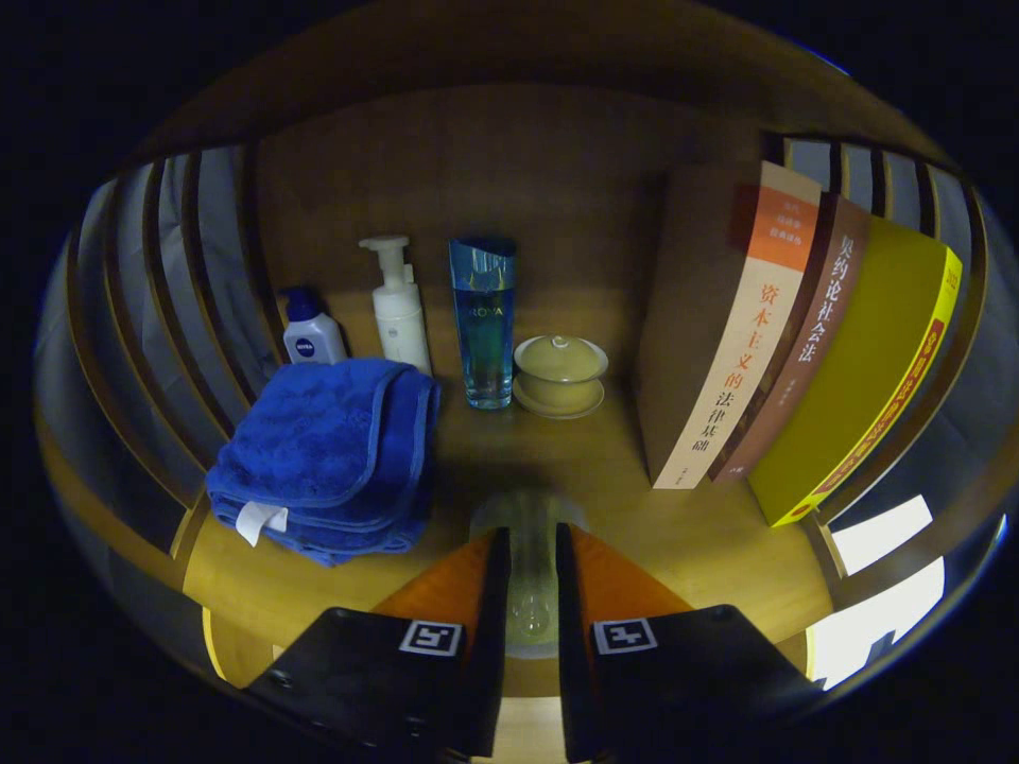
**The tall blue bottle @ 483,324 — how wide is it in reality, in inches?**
1.9

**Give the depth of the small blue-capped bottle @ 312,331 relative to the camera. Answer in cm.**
28.8

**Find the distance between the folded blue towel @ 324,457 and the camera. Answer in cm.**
19.1

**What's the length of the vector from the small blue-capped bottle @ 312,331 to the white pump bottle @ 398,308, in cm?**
10.0

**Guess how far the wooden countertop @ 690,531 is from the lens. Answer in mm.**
226

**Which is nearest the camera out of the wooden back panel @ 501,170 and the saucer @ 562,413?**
wooden back panel

